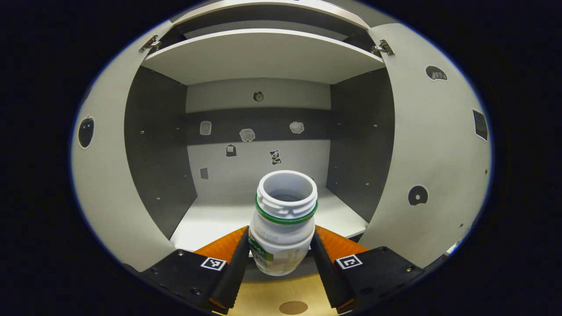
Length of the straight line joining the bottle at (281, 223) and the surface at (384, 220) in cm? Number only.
28.1

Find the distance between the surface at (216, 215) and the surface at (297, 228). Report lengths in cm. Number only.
33.8

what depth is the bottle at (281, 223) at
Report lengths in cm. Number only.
7.4

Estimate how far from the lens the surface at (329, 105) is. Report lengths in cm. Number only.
43.8

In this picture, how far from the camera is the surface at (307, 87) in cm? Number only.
40.6

